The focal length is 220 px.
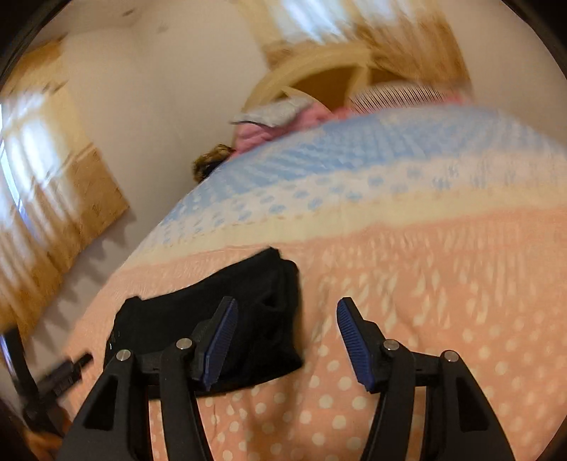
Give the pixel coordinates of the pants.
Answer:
[220, 301]

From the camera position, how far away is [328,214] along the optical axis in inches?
11.25

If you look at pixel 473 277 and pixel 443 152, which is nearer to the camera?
pixel 473 277

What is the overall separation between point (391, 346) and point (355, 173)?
13.30 inches

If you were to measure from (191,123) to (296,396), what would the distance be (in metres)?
2.368

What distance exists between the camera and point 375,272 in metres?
0.184

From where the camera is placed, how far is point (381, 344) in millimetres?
73

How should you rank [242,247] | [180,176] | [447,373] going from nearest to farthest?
[447,373] < [242,247] < [180,176]

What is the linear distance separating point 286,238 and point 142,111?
86.85 inches

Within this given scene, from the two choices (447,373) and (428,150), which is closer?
(447,373)

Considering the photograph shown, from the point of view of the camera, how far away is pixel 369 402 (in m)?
0.102

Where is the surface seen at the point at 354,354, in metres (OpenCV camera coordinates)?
(0.028, 0.047, 0.081)

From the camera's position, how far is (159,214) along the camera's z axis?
156.2 cm

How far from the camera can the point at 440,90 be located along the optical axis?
84.3 cm

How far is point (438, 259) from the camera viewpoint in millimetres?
161

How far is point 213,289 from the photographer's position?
223 millimetres

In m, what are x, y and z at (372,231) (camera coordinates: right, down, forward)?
(0.093, -0.014, 0.225)

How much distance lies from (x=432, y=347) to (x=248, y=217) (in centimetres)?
33.2
